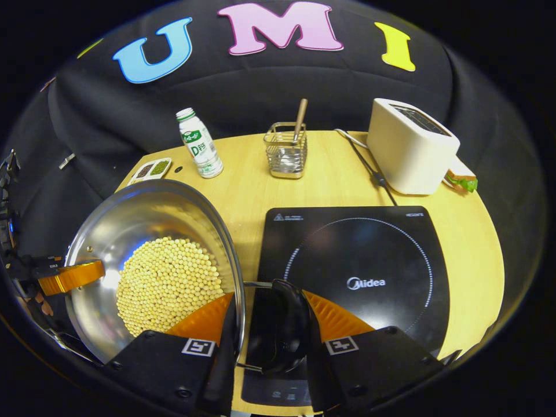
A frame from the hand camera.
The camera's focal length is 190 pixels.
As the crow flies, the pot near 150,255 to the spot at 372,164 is 49 cm.
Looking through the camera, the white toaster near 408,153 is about 25 cm away.
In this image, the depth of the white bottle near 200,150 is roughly 38 cm.
